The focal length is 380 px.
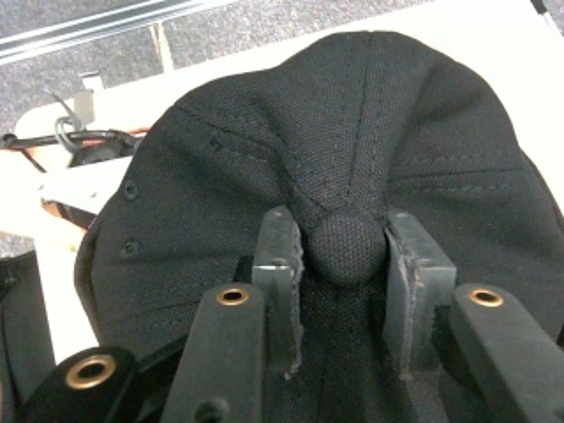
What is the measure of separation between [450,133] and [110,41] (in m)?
1.270

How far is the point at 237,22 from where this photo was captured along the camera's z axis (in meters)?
1.156

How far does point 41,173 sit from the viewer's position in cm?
28.3

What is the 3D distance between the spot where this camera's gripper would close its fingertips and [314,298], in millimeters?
22

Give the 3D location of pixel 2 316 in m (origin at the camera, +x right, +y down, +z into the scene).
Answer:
(-0.308, 0.116, 0.436)

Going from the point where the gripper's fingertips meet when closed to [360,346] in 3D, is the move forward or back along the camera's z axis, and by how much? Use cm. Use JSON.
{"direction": "back", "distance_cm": 1.9}

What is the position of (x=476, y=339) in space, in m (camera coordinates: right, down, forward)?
(0.032, 0.021, 0.060)

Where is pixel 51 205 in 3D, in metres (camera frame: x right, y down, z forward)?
(-0.165, -0.004, 0.283)

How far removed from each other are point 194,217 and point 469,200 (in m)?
0.095

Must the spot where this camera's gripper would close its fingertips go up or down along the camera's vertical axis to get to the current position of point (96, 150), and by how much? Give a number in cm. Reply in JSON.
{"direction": "up", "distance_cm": 4.9}

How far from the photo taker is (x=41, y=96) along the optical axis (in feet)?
3.671

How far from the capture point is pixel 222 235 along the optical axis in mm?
133

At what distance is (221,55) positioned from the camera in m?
1.132

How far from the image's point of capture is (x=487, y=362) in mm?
56

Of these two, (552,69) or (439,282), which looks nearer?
(439,282)

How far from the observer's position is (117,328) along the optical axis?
0.452 feet

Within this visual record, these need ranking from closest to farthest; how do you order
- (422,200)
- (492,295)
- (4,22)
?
(492,295)
(422,200)
(4,22)

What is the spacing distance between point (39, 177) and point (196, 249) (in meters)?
0.210

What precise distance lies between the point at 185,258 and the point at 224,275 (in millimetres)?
19

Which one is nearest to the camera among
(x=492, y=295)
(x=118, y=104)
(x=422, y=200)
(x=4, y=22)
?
(x=492, y=295)

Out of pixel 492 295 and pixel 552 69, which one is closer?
pixel 492 295

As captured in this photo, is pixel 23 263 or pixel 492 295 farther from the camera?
pixel 23 263

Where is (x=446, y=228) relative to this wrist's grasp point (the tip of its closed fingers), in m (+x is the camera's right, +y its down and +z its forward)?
(0.040, -0.003, 0.013)

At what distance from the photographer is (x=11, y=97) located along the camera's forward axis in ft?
3.676

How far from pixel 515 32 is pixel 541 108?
9.8 cm

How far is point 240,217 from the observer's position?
13.1cm

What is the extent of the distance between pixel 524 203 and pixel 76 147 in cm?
27.5
